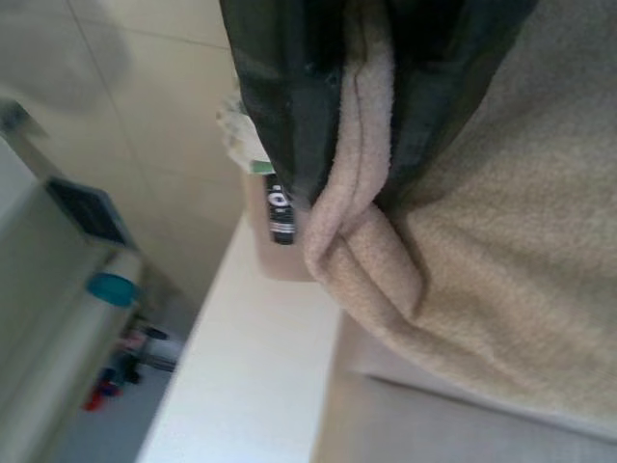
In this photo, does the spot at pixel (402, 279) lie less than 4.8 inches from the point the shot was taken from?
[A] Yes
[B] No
[A]
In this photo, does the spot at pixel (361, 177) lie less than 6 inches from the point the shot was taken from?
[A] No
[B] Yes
[B]
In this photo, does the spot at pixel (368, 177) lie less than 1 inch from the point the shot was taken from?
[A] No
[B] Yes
[A]
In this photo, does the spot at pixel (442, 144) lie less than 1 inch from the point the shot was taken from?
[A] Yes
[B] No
[B]
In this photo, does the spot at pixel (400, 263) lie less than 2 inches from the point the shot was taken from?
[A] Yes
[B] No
[B]
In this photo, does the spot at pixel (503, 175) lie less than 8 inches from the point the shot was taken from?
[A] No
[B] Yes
[B]
